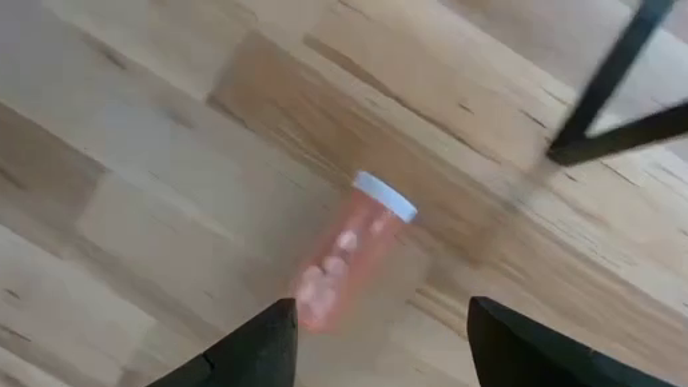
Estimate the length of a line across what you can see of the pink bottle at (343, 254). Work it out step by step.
True size: about 2.4 cm
Edges: (323, 243), (372, 270)
Apparent size = sqrt((372 - 323)^2 + (270 - 243)^2) = 56 px
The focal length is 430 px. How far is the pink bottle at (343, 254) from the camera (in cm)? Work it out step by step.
Depth = focal length * true size / apparent size = 430 * 2.4 / 56 = 18.4 cm
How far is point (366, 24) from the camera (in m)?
0.185
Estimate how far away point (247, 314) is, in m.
0.185
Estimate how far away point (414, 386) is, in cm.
18.8
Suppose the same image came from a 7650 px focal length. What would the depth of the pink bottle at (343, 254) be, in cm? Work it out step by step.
Depth = focal length * true size / apparent size = 7650 * 2.4 / 56 = 327.9 cm
